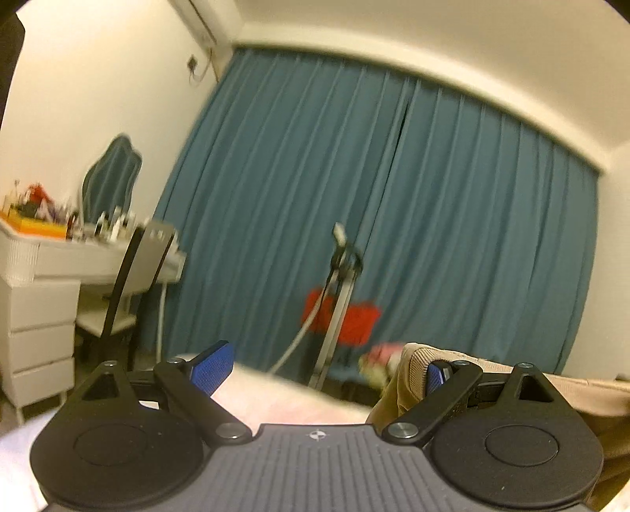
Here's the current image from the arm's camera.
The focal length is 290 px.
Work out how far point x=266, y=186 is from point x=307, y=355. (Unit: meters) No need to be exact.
1.1
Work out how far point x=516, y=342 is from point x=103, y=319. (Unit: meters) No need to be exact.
2.4
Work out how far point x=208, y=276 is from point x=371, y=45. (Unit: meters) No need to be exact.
2.0
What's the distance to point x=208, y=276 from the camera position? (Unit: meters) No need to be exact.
1.9
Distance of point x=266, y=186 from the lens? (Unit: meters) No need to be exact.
1.8
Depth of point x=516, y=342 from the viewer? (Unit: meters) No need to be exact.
1.6
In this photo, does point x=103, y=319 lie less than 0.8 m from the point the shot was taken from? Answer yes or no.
No
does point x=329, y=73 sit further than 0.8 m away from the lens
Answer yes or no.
Yes
